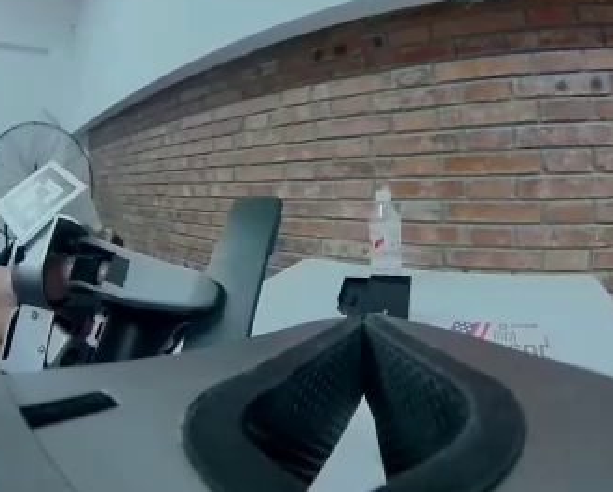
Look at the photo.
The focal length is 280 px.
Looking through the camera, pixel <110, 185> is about 191.2 cm away.
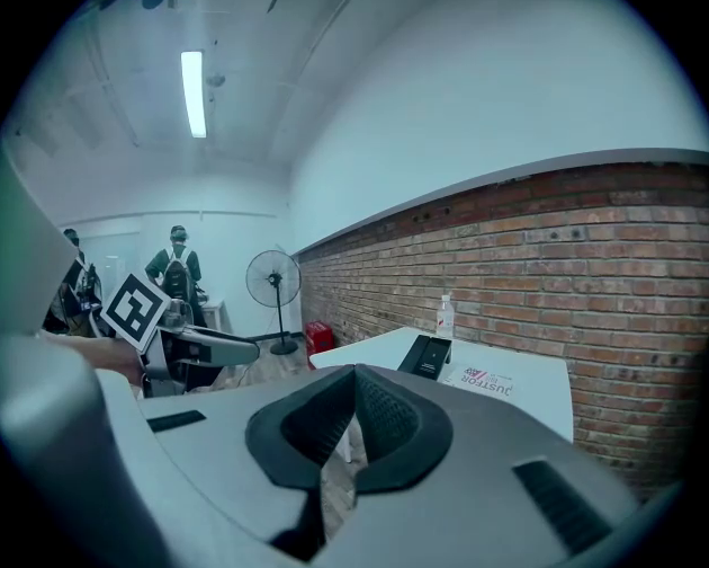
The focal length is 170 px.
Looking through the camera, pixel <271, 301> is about 235.5 cm away.
